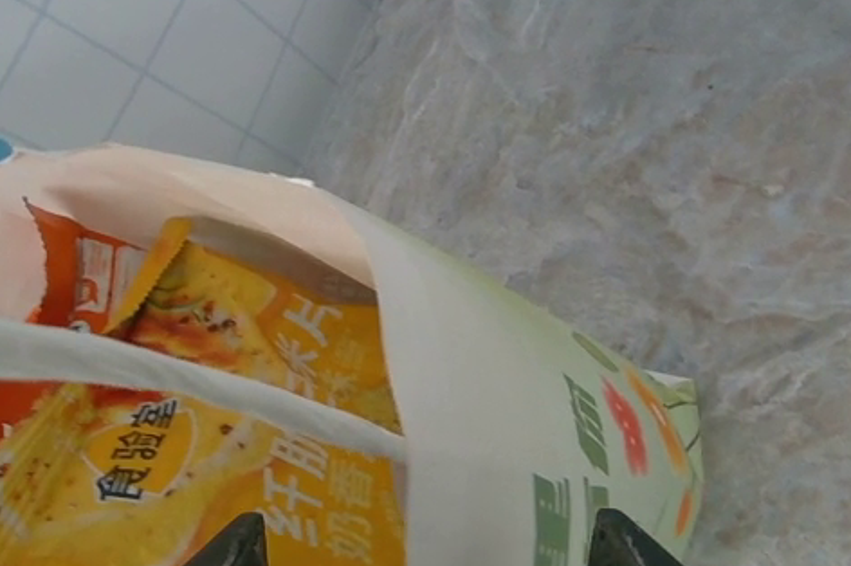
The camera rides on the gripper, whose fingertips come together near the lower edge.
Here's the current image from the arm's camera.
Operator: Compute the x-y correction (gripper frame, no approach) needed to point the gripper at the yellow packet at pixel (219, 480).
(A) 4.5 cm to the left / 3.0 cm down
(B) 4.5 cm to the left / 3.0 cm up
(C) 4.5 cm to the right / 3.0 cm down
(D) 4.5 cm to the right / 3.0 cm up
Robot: A
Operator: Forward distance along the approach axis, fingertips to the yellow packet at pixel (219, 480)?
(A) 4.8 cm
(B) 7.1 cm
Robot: A
